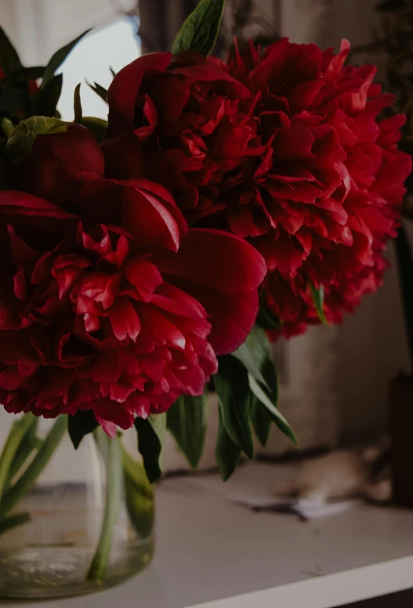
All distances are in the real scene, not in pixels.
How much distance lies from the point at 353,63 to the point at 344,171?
63 centimetres

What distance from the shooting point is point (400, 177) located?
0.40 m

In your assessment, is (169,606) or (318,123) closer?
(318,123)

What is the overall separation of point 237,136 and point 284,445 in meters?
0.57

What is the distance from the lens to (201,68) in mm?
344

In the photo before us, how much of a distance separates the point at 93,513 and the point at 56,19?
0.50 metres

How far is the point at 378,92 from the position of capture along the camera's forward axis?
41 cm

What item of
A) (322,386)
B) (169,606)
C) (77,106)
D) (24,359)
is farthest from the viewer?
(322,386)

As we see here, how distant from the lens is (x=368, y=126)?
38 centimetres

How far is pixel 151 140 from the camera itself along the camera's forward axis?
353 mm

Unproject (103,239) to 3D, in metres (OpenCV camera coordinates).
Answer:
(-0.04, -0.03, 0.31)

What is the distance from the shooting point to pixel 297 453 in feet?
2.80

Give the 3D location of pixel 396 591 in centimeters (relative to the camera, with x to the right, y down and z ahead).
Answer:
(14, 21, 54)

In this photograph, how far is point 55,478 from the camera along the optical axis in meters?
0.49

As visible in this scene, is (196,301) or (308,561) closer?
(196,301)

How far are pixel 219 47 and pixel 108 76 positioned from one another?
0.13m

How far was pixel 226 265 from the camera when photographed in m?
0.34

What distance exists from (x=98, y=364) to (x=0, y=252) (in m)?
0.07

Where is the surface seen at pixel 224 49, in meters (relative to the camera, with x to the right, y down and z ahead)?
(0.02, -0.28, 0.80)

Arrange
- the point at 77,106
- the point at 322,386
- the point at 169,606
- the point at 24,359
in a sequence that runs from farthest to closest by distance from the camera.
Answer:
1. the point at 322,386
2. the point at 169,606
3. the point at 77,106
4. the point at 24,359

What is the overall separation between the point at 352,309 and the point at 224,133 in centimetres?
19

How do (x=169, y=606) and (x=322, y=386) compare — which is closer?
(x=169, y=606)

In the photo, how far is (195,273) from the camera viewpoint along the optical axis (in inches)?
13.5
